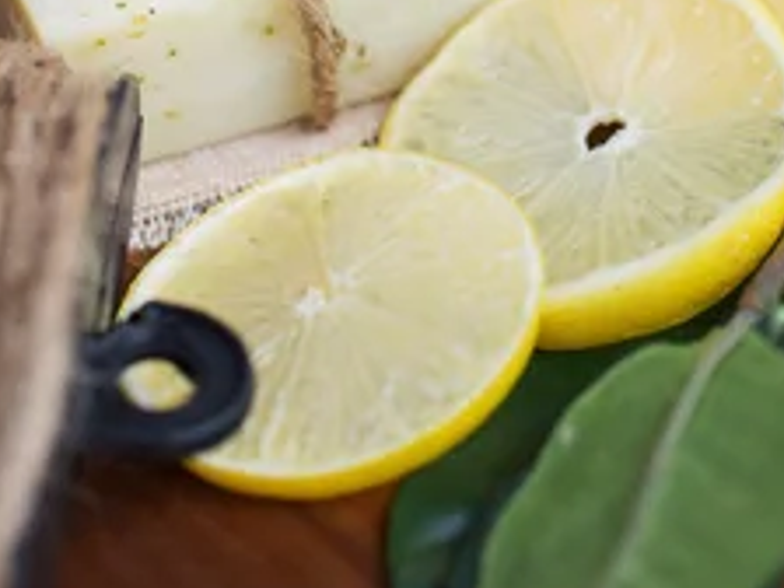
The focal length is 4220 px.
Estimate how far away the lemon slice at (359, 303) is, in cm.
50.6
